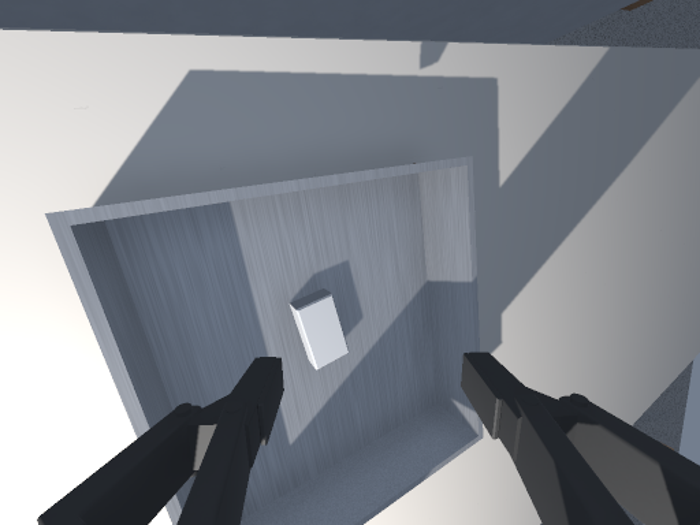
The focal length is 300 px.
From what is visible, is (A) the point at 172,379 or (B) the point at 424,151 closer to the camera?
(A) the point at 172,379

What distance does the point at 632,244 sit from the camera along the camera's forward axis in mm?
580

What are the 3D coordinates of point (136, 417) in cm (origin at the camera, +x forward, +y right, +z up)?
(16.7, -12.1, -8.8)

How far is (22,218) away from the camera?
0.589ft

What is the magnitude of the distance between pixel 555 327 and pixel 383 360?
0.351 m

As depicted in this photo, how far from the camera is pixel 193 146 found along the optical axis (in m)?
0.214

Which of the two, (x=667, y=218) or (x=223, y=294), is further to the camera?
(x=667, y=218)

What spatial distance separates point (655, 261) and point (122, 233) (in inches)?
37.06

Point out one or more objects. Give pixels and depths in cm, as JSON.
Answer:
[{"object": "bin", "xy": [234, 308], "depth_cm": 24.3}, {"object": "block", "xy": [320, 327], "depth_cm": 25.9}]

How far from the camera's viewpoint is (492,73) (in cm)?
33.8

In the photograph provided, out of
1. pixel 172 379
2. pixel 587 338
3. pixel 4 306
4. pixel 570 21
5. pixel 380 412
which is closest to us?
pixel 4 306

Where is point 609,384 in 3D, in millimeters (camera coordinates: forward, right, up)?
(640, 562, -265)

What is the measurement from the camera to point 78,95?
0.182 m

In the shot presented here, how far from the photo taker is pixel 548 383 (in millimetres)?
516

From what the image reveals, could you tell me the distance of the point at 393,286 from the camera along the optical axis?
0.317 m

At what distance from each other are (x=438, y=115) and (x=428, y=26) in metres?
0.745

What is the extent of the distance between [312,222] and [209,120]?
10.7 centimetres

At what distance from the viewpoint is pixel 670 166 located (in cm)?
60.5
